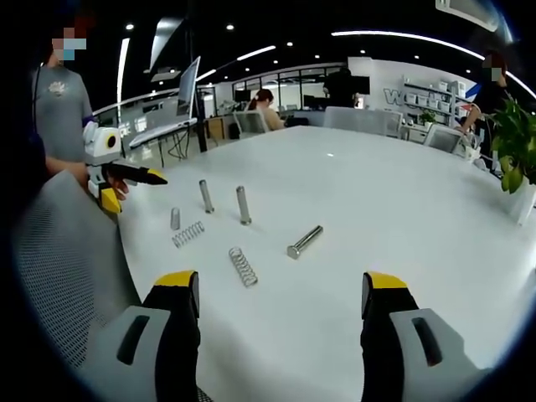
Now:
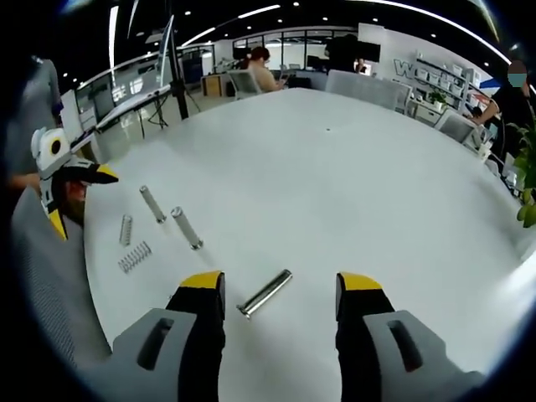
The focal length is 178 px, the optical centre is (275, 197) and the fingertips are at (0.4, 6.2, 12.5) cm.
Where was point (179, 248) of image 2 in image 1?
[230, 225]
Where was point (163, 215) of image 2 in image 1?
[212, 207]
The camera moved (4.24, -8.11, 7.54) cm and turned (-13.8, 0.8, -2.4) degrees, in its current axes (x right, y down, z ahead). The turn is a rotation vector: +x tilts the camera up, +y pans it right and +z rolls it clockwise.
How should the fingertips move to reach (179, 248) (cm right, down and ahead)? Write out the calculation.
Match in image 1: (230, 225)
Lens distortion: too large to triangulate
Estimated depth ≈ 18.0 cm
Right of the camera ≈ -11.2 cm
Down from the camera ≈ 5.9 cm
Offset = (right, down, depth) − fingertips = (-11.2, 5.9, 18.0) − (0.4, 6.2, 12.5) = (-11.6, -0.3, 5.5) cm
Is that point where the fingertips would close? no
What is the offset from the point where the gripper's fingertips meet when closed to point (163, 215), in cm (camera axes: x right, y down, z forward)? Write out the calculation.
Match in image 1: (212, 207)
Lens distortion: large, but it mostly cancels out here
With the camera's turn undone = (212, 207) rotated by (13.8, -0.8, 2.4) degrees = (209, 161)
Parallax in y = 161 − 215 = -54 px
Pixels from centre = 161 − 197 = -36 px
Depth = (focal length × move down − pixels from centre × move ahead) / parallax = (178 × (-8.11) − (-36) × 7.54) / (-54) = (-1443.58 − (-271.44)) / (-54) = -1172.14 / (-54) = 21.7 cm
Right of the camera ≈ -15.9 cm
Down from the camera ≈ 2.6 cm
Offset = (right, down, depth) − fingertips = (-15.9, 2.6, 21.7) − (0.4, 6.2, 12.5) = (-16.3, -3.6, 9.2) cm
Is that point where the fingertips would close? no
